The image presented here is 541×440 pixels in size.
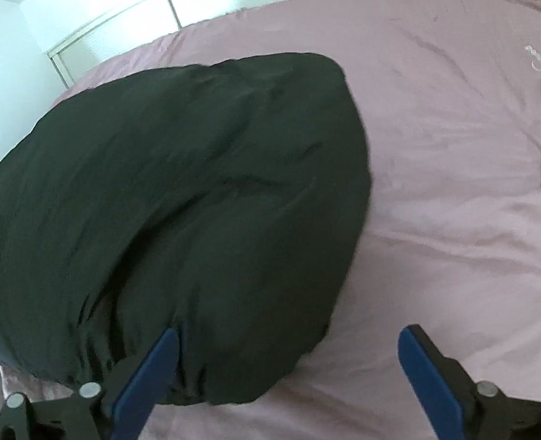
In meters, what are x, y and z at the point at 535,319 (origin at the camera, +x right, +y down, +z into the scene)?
(0.205, 0.073, 0.154)

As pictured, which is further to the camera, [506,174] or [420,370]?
[506,174]

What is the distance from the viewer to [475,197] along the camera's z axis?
9.30 inches

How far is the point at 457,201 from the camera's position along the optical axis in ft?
0.79

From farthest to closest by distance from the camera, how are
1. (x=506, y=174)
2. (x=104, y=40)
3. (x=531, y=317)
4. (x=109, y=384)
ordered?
(x=104, y=40) → (x=506, y=174) → (x=531, y=317) → (x=109, y=384)

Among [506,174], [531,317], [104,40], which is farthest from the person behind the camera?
[104,40]

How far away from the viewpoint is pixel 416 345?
0.08m

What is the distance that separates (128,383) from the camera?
0.228 feet

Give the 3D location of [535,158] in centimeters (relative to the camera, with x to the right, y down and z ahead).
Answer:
(29.3, -7.7, 23.1)

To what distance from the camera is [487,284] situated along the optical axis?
0.612 feet

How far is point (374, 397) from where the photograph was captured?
6.35 inches

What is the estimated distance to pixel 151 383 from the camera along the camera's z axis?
80mm

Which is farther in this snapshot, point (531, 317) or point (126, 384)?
point (531, 317)

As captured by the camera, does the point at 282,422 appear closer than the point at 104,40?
Yes

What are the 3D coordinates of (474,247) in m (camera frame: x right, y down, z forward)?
(0.172, 0.020, 0.209)

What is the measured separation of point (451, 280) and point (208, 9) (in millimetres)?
1480

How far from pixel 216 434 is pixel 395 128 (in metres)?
0.35

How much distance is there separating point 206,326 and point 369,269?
146 millimetres

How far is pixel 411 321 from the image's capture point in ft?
0.62

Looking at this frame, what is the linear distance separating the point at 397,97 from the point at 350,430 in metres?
0.37

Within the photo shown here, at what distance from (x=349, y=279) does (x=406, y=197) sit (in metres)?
0.10

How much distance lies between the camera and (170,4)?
1100mm

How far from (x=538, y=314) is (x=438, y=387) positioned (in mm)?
186
